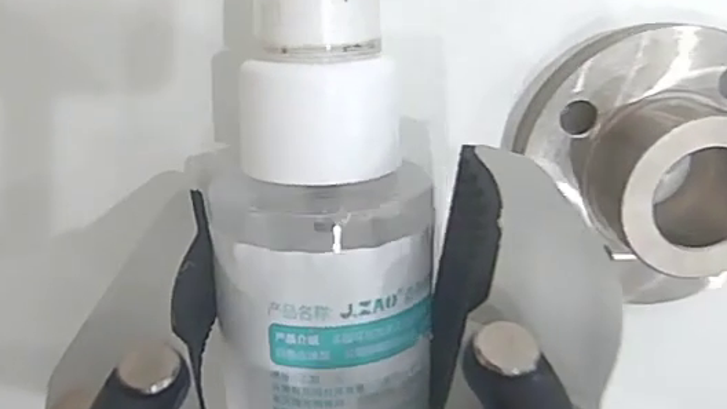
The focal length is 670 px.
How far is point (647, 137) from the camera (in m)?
0.113
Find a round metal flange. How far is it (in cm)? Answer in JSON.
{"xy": [672, 134], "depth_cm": 11.0}
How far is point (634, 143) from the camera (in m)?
0.114
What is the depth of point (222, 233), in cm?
10.7
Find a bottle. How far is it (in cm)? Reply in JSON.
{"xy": [318, 215], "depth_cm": 9.8}
